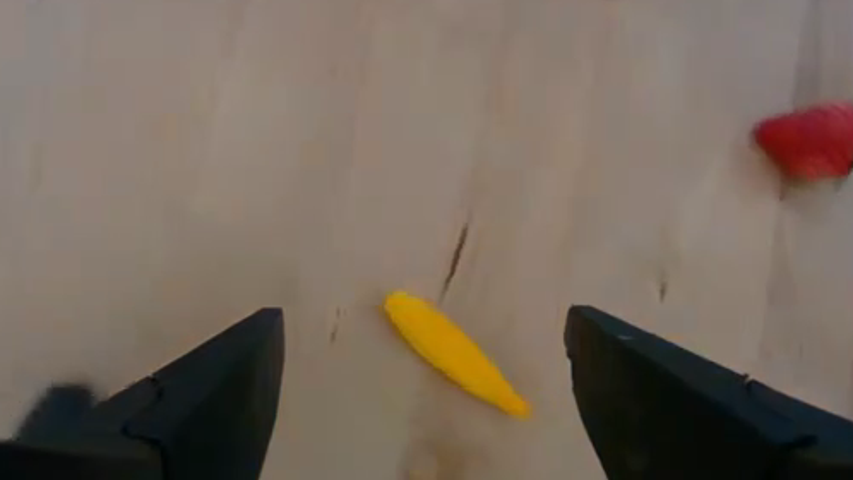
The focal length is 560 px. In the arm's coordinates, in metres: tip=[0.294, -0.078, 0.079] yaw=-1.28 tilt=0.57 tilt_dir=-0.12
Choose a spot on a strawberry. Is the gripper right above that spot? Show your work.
Strawberry: pixel (817, 139)
Going straight down, the gripper lands at: (326, 331)
Offset right in the picture: about 0.205 m
Offset up in the picture: about 0.078 m
Picture right, in the arm's axes = (cos(yaw), sin(yaw)) = (cos(-1.28), sin(-1.28)) = (0.287, -0.958)
Picture up, in the arm's axes = (-sin(yaw), cos(yaw)) = (0.958, 0.287)
Move = offset right * picture right + offset up * picture up = 0.205 * (0.287, -0.958) + 0.078 * (0.958, 0.287) = (0.134, -0.174) m
Target = tip + move = (0.294, -0.078) + (0.134, -0.174) = (0.428, -0.252) m
Length of the move = sqrt(0.134^2 + (-0.174)^2) = 0.220 m
Lined up (within 0.02 m)? 0.220 >= 0.02, so no
